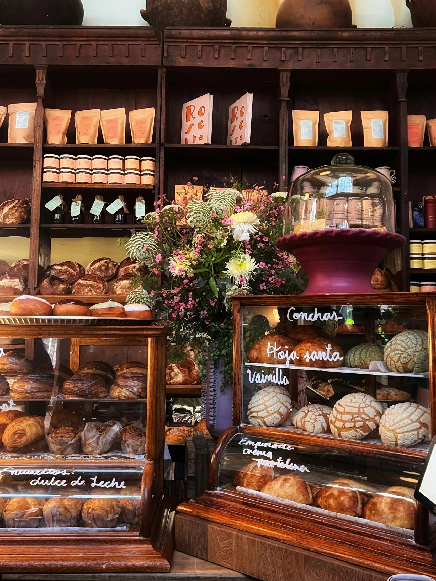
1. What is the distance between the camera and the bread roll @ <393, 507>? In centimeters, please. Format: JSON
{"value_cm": 141.7}
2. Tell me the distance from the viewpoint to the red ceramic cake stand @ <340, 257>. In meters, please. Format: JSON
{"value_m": 1.627}
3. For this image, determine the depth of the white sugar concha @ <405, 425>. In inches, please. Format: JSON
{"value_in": 57.2}
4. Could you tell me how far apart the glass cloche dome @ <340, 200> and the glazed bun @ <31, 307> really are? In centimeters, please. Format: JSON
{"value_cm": 78.2}
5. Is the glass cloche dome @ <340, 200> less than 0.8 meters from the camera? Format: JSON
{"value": false}
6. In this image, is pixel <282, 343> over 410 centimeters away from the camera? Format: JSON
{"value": false}
